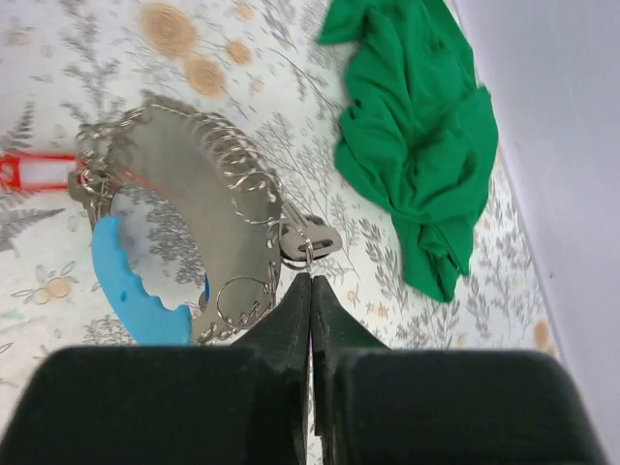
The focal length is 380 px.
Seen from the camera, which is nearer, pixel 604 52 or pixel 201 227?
pixel 201 227

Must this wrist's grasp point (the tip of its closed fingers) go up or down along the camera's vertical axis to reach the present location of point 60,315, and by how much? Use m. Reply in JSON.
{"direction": "down", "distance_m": 0.030}

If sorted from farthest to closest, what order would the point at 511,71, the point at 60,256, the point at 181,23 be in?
the point at 511,71 → the point at 181,23 → the point at 60,256

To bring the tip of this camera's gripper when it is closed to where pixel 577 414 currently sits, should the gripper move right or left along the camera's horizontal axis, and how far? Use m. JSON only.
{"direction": "right", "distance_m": 0.022}

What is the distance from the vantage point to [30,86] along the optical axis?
0.232 metres

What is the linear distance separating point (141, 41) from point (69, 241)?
0.490 ft

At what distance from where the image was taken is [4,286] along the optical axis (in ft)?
0.720

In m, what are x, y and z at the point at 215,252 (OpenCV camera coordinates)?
(-0.043, 0.007, 0.165)

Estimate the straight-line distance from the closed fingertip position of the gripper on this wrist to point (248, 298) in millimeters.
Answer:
28

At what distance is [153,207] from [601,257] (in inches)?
21.14

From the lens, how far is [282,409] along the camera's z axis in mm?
52

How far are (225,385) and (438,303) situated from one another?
41.7cm

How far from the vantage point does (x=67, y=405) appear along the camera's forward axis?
1.23 inches

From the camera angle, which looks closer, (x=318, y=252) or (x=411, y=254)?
(x=318, y=252)

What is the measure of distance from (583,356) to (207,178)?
25.03 inches

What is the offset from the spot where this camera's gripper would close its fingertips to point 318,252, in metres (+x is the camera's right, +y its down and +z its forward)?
(0.003, -0.012, 0.005)

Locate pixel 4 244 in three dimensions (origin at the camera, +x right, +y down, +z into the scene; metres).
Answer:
(-0.182, 0.005, 0.221)

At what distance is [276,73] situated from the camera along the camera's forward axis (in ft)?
1.067

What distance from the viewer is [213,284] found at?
16.4cm

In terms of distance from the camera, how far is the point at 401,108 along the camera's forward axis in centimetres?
34.6

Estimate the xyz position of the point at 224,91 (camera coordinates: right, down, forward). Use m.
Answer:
(-0.070, -0.115, 0.299)

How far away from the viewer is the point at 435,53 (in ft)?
1.281

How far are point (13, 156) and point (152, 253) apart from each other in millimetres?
99

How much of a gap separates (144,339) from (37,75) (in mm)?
182

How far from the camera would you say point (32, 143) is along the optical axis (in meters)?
0.230

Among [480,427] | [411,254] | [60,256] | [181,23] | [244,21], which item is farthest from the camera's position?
[411,254]

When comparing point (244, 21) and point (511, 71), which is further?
point (511, 71)
